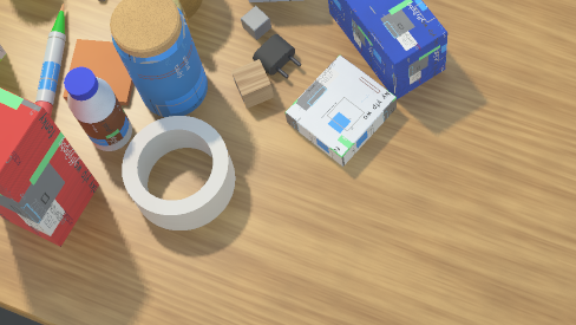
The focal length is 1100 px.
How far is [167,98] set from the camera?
113.0 cm

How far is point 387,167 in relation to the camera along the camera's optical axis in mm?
1135

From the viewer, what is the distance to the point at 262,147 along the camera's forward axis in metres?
1.157

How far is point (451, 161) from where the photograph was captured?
113.0 cm

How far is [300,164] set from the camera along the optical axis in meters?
1.146

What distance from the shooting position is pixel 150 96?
1.130 metres

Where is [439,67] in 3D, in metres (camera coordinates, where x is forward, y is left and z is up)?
(1.156, -0.160, 0.100)

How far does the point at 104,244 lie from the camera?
1135 mm

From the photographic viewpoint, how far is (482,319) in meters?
1.066

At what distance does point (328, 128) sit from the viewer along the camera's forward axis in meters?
1.127
